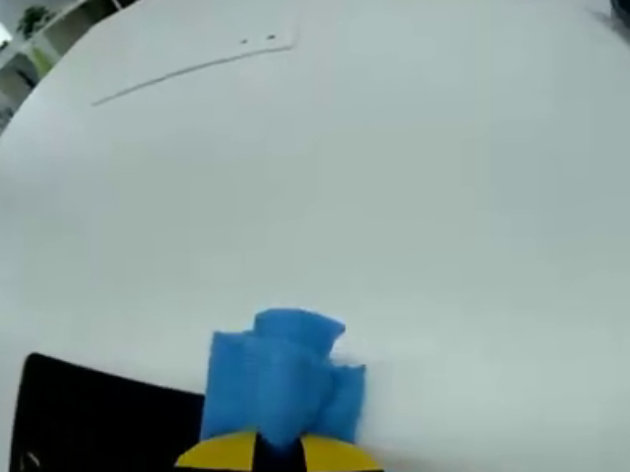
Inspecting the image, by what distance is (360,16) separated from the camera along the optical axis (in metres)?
0.343

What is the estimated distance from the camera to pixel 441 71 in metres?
0.264

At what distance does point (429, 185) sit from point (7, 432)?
1.284 feet

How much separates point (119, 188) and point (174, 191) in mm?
70

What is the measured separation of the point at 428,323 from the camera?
164 mm

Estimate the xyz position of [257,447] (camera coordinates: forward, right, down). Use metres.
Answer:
(0.089, -0.016, 0.065)

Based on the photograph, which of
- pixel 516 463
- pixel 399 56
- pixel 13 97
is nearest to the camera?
pixel 516 463

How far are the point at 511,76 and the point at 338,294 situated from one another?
0.263 m

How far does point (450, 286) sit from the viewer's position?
0.563 ft

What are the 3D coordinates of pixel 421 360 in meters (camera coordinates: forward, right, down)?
(0.155, 0.055, 0.060)

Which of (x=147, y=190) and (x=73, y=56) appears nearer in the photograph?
(x=147, y=190)

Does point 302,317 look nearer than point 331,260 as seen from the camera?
Yes

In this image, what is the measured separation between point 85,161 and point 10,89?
477.0cm

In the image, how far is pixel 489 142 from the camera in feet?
0.710

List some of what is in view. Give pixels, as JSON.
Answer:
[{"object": "mirror", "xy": [98, 435]}]

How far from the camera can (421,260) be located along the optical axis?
0.182 meters

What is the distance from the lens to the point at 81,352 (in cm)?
19.0

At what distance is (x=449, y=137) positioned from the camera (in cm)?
22.4
